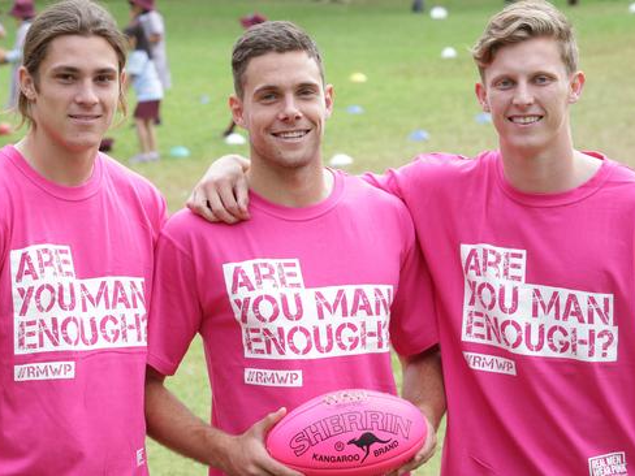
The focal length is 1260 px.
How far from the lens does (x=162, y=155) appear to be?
14.9 metres

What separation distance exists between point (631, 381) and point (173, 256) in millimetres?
1452

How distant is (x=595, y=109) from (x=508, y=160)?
1299 centimetres

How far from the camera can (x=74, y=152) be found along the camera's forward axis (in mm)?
3759

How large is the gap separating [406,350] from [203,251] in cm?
75

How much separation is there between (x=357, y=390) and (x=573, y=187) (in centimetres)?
91

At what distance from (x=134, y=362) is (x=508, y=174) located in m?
1.29

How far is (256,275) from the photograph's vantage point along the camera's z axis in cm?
384

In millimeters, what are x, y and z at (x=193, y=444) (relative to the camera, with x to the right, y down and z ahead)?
(-382, 634, 3880)

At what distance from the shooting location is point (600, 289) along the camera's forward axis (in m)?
3.81

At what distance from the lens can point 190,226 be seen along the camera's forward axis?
3.93 m

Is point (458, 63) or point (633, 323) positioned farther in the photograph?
point (458, 63)

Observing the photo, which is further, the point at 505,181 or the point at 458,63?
the point at 458,63

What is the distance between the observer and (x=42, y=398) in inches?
143

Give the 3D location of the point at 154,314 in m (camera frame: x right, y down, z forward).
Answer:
(-0.50, 0.24, 3.90)

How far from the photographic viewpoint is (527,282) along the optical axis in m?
3.86

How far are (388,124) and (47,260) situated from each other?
12875 mm

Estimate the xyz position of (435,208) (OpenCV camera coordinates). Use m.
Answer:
(0.38, -0.09, 4.09)

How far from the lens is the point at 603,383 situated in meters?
3.84

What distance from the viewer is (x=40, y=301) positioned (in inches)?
143
